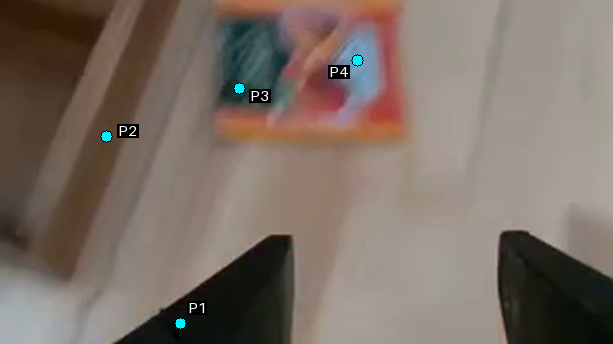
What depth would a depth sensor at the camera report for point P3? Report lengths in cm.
approximately 24.9cm
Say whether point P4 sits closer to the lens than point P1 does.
no
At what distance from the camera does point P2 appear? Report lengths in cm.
approximately 21.5cm
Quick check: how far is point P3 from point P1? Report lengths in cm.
approximately 18.2cm
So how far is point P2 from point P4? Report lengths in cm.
approximately 10.3cm
